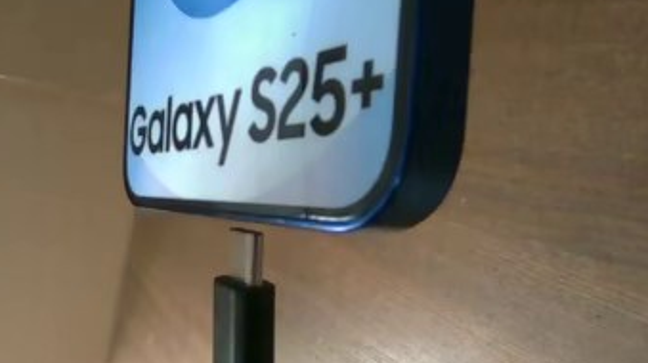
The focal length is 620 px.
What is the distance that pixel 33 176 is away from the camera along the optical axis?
0.773 metres

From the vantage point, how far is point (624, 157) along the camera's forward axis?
0.302m

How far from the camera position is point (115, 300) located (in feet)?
2.787

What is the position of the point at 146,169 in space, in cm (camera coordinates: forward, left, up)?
(11.1, 3.3, 0.2)

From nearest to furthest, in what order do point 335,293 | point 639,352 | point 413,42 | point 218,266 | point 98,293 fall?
point 413,42 → point 639,352 → point 335,293 → point 218,266 → point 98,293

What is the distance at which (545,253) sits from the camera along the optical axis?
12.77 inches

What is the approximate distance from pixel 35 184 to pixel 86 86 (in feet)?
0.475

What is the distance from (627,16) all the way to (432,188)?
11.24 inches

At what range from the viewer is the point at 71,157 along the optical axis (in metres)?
0.795

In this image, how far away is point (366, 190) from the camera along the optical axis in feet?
0.228

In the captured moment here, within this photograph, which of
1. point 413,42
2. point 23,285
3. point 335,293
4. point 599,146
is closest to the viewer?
point 413,42

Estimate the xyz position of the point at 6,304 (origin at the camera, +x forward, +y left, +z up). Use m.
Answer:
(0.777, 0.425, -0.165)

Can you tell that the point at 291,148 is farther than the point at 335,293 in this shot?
No

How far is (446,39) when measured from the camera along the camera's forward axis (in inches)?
2.71

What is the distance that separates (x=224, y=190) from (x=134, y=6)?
0.051m

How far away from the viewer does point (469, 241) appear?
0.365m

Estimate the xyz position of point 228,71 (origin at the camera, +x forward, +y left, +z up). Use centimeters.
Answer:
(9.1, 1.4, 1.6)

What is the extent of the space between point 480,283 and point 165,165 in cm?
27.9

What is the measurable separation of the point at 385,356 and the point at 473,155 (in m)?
0.139

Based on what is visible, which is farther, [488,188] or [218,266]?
[218,266]

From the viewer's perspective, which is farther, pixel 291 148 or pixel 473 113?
pixel 473 113

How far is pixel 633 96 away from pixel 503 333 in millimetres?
131

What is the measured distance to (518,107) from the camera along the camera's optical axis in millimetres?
353
